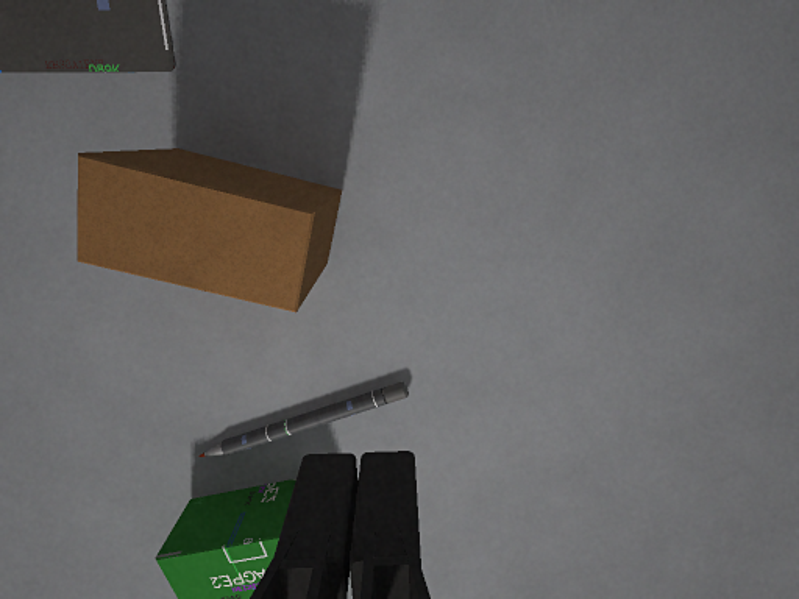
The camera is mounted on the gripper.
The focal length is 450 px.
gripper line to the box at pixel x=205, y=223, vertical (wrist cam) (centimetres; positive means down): -4.1
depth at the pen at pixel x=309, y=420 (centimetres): 22.9
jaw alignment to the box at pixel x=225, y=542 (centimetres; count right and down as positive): (-7.5, 11.7)
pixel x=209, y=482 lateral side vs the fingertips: left
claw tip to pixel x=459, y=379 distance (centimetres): 13.9
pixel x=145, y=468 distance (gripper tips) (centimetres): 21.1
